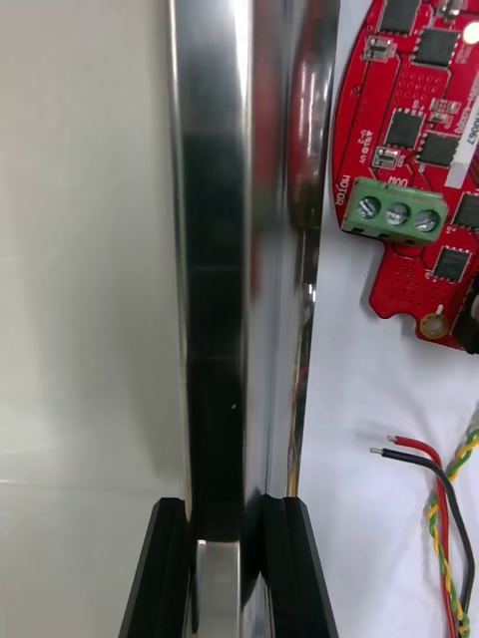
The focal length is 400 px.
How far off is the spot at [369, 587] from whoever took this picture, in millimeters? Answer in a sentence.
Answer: Along the camera's viewing axis, the spot at [369, 587] is 257mm out.
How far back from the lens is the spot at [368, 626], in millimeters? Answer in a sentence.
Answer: Measured from the camera, the spot at [368, 626] is 260mm away.
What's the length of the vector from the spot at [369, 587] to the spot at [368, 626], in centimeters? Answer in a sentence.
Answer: The segment joining the spot at [369, 587] and the spot at [368, 626] has a length of 2.8cm.
